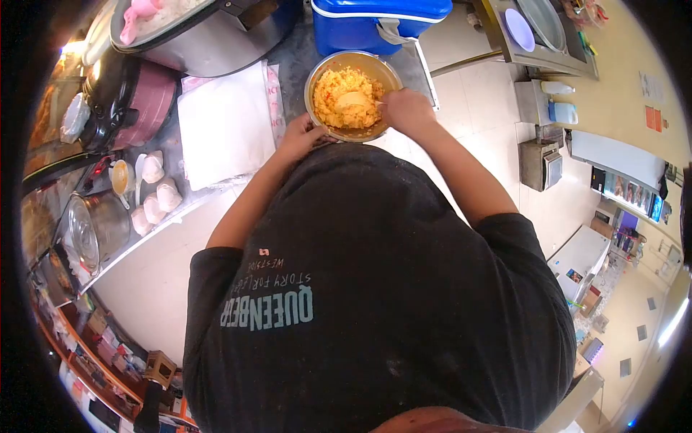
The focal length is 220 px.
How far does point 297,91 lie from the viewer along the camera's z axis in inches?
17.96

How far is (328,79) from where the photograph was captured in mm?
433

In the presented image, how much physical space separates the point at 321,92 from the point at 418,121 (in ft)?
0.777

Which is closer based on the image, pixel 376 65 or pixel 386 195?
pixel 386 195

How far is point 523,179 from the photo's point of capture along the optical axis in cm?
180.9

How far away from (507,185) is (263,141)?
2092 millimetres

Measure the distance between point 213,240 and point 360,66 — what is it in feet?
1.649

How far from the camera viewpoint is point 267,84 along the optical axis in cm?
43.3

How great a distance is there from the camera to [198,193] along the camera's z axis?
0.456 metres

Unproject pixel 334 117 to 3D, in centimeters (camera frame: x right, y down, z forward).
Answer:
(-6.2, -21.5, 44.8)

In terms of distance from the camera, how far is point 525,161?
65.56 inches

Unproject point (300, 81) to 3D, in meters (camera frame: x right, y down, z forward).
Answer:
(-0.152, -0.331, 0.455)

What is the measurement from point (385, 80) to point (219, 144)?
43.1cm

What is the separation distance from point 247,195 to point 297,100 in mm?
267

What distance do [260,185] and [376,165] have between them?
0.205m

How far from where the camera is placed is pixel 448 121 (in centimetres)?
145.9

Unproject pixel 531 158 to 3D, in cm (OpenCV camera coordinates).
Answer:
(158.9, -54.6, 158.1)

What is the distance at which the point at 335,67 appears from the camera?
425 millimetres

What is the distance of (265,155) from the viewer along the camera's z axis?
0.470 m
